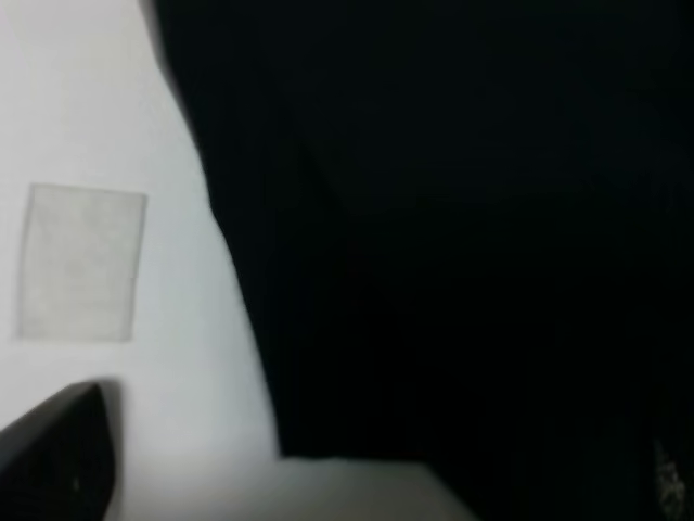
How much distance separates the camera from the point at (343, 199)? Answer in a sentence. It's 13.2 cm away.
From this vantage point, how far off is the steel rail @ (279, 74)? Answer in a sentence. I don't see any steel rail in this image.
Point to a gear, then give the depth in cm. No gear in view, so I can't say.
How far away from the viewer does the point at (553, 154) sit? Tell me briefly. Estimated at 14.8 cm.
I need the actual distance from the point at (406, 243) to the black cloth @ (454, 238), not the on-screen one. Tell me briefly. approx 1.1 cm
